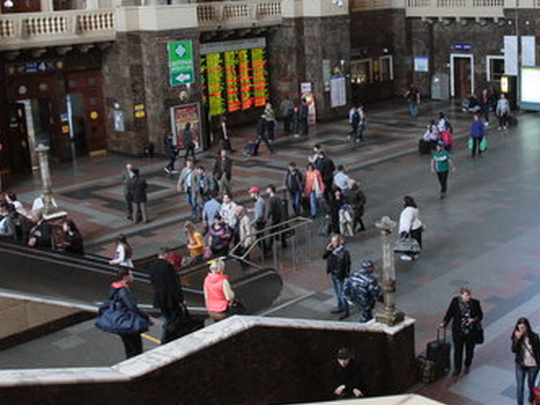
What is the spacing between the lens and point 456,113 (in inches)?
1358

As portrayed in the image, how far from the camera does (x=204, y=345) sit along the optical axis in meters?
8.73

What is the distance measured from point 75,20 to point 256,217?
42.3ft

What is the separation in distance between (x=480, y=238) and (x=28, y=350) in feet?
32.3

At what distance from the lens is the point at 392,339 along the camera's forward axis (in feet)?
37.3

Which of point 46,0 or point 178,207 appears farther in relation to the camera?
point 46,0

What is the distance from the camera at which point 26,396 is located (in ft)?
23.0

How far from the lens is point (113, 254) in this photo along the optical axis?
18.5m

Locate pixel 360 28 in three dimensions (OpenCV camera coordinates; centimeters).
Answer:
(382, -738, 3775)

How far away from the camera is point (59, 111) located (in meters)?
28.6

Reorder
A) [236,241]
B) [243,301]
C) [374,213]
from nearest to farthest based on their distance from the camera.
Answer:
1. [243,301]
2. [236,241]
3. [374,213]

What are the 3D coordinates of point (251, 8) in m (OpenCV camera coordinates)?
(-0.67, -6.99, 32.48)

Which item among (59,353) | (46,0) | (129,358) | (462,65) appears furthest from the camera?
(462,65)

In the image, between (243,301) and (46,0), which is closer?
(243,301)

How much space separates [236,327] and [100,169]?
18948mm

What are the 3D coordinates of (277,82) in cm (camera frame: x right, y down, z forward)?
(29, -466, 3471)

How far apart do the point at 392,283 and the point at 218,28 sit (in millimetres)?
21487

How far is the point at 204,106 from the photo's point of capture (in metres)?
30.0

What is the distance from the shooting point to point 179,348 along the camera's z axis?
27.9 ft

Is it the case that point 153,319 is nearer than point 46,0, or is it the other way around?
point 153,319

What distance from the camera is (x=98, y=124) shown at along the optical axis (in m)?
29.8

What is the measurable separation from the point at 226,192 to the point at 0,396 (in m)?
12.2

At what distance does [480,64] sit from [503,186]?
51.4 ft
